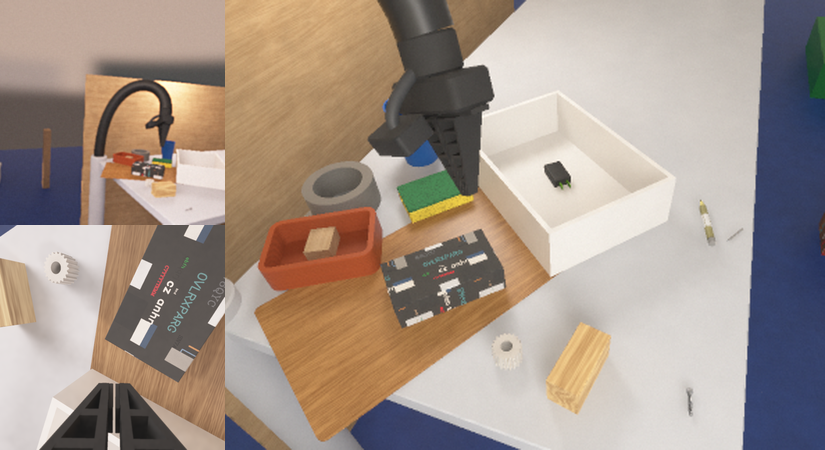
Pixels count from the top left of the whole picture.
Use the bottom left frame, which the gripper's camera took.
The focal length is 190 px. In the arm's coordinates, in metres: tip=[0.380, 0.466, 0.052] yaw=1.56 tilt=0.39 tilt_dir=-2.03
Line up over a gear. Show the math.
Gear: at (66, 270)
Going straight down, the gripper lands at: (150, 348)
Error right in the image: about -0.100 m
Error up in the image: about 0.075 m
Image right, in the arm's axes = (cos(yaw), sin(yaw)) = (cos(1.56), sin(1.56)) = (0.011, 1.000)
Image up, in the arm's axes = (-sin(yaw), cos(yaw)) = (-1.000, 0.011)
Move = error right * image right + error up * image up = -0.100 * (0.011, 1.000) + 0.075 * (-1.000, 0.011) = (-0.076, -0.099) m
Goal = tip + move = (0.380, 0.466) + (-0.076, -0.099) = (0.304, 0.367) m
Length of the move = sqrt((-0.076)^2 + (-0.099)^2) = 0.125 m
Already lined up (within 0.02 m)? 0.125 >= 0.02, so no
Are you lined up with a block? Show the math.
Block: at (14, 295)
Going straight down, the gripper lands at: (150, 348)
Error right in the image: about -0.175 m
Error up in the image: about 0.048 m
Image right, in the arm's axes = (cos(yaw), sin(yaw)) = (cos(1.56), sin(1.56)) = (0.011, 1.000)
Image up, in the arm's axes = (-sin(yaw), cos(yaw)) = (-1.000, 0.011)
Move = error right * image right + error up * image up = -0.175 * (0.011, 1.000) + 0.048 * (-1.000, 0.011) = (-0.050, -0.174) m
Goal = tip + move = (0.380, 0.466) + (-0.050, -0.174) = (0.330, 0.292) m
Length of the move = sqrt((-0.050)^2 + (-0.174)^2) = 0.181 m
Lined up (within 0.02 m)? 0.181 >= 0.02, so no
